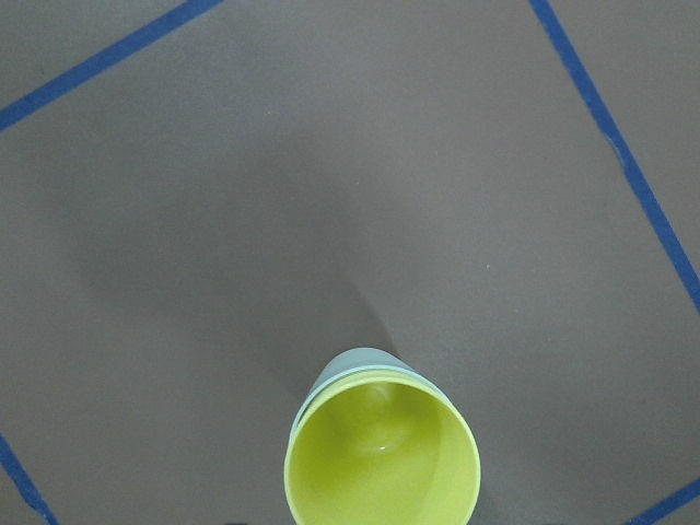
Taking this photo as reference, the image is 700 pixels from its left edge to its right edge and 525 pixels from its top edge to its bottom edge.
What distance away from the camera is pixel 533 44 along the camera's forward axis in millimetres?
299

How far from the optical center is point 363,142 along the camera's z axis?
29.7cm

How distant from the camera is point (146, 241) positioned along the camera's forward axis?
29.3 cm

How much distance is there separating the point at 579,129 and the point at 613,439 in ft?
0.62

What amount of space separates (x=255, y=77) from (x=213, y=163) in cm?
5.5

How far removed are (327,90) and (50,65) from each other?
158mm

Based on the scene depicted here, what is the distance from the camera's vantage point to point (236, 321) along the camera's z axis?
0.30 m

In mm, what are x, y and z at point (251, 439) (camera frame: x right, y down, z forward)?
(-59, 106, 300)

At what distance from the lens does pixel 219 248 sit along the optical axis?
29.5cm

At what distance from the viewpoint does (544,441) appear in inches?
12.10

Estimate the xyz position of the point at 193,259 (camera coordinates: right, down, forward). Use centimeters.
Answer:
(-9.2, -0.1, 29.5)

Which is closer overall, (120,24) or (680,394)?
(120,24)

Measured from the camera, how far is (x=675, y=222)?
306mm

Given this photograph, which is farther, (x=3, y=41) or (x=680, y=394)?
(x=680, y=394)

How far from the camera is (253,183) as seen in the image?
29.5cm

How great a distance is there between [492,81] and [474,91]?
1.3 centimetres

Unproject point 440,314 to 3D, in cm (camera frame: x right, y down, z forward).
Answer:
(5.4, 3.2, 30.3)

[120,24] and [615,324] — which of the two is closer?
[120,24]

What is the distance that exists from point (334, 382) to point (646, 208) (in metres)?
0.22

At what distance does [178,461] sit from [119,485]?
3.7 centimetres

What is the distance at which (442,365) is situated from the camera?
0.30 m
